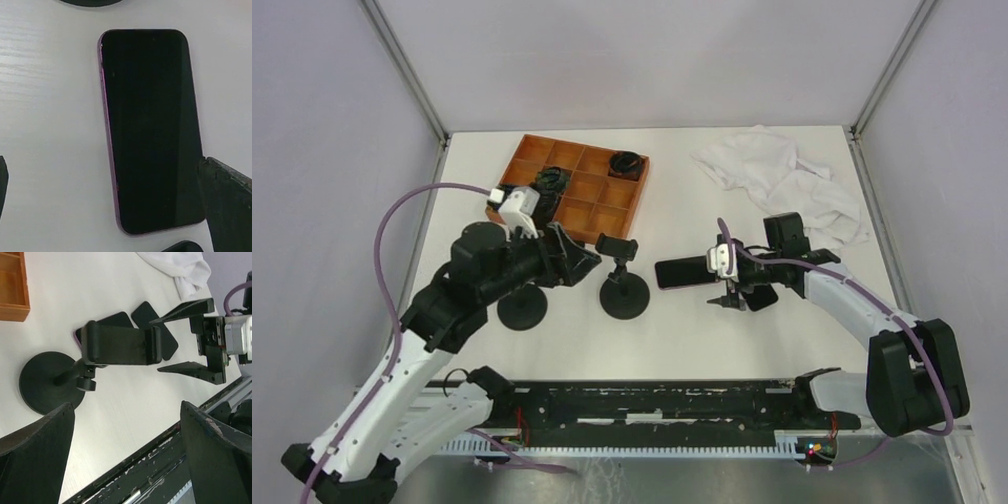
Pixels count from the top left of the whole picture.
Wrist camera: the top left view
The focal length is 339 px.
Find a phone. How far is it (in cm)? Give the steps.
Location: (151, 129)
Edge pixels: (141, 30), (164, 230)
Span in the image = √((164 − 141)² + (230 − 30)²) = 201 px
Physical span ≈ 14.6 cm
Depth = focal length × physical span ÷ span in the image = 339 × 14.6 ÷ 201 = 24.6 cm
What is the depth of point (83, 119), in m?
0.239
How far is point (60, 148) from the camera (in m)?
0.231
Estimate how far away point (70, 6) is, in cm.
24.6
